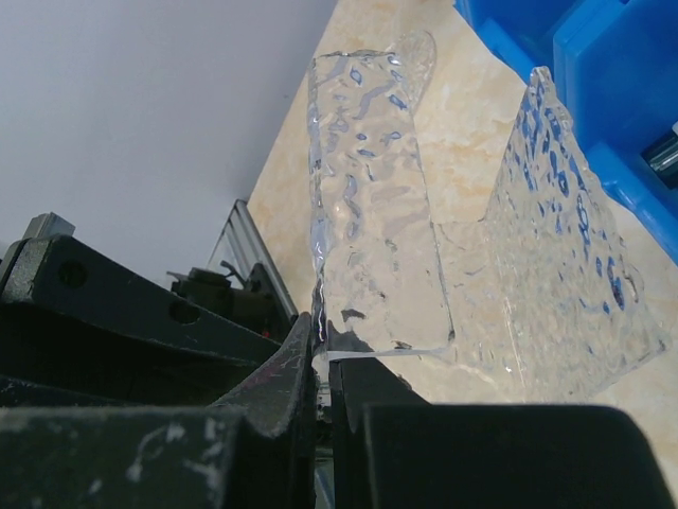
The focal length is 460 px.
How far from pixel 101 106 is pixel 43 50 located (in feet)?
0.329

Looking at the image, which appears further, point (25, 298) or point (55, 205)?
point (55, 205)

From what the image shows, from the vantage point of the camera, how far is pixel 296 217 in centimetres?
65.5

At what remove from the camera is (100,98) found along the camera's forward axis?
70.6cm

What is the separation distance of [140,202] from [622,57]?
2.531ft

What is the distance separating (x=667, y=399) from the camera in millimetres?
239

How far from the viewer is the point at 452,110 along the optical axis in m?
0.434

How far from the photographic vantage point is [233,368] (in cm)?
14.2

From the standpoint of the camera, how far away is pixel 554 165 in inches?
5.86

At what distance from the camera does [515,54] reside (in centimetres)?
31.1

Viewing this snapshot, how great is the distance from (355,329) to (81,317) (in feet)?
0.243

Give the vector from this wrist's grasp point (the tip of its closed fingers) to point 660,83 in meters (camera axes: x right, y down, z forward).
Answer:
(0.161, -0.106, 0.073)

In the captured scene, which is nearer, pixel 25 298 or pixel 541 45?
pixel 25 298

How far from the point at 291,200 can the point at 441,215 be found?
1.035 feet

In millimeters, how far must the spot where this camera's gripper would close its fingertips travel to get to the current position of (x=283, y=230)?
541

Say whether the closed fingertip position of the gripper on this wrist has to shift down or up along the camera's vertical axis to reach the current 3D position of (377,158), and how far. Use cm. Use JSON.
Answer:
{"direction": "up", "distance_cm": 4.8}

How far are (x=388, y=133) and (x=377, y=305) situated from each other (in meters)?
0.054

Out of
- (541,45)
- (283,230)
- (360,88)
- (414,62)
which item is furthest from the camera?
(283,230)

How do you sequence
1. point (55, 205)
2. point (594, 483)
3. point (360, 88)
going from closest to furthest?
point (594, 483) → point (360, 88) → point (55, 205)

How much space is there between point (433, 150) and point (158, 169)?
0.537 metres

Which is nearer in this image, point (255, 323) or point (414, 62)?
point (414, 62)

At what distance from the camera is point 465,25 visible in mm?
446

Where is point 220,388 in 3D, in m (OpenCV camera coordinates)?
(-0.038, 0.044, 0.149)

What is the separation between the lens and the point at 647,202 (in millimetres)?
218

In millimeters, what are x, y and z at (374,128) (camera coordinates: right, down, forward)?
(10, -36, 131)

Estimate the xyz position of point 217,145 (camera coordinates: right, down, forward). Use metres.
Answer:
(-0.215, -0.192, 0.813)

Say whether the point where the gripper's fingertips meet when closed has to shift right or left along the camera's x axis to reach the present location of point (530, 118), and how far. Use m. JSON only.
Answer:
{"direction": "right", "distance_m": 0.072}
